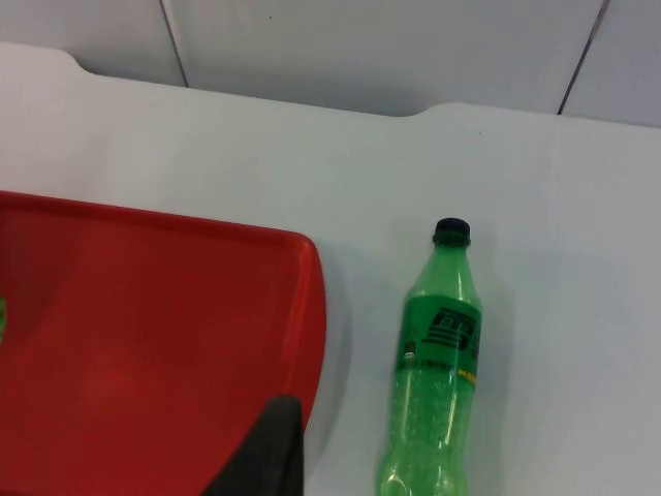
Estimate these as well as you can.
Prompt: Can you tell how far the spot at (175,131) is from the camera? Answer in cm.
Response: roughly 63.7 cm

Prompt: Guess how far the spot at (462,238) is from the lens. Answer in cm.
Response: roughly 52.0 cm

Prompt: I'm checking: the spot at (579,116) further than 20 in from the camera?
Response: yes

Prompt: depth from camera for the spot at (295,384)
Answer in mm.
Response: roughly 497 mm

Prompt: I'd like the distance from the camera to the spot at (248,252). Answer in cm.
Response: roughly 56.4 cm

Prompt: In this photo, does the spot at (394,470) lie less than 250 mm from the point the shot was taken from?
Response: no

